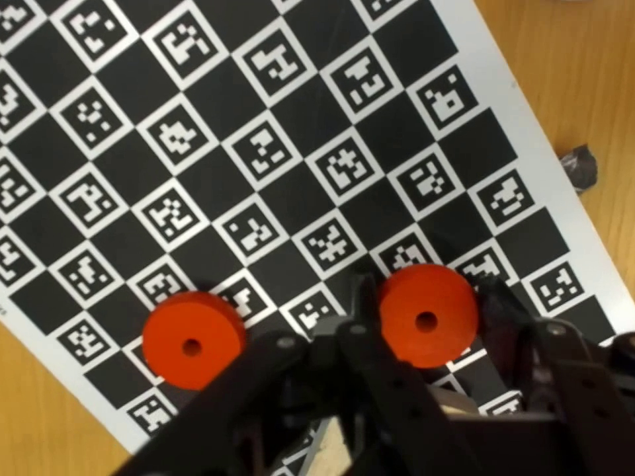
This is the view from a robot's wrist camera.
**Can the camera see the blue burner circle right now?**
No

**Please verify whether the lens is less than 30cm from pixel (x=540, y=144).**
Yes

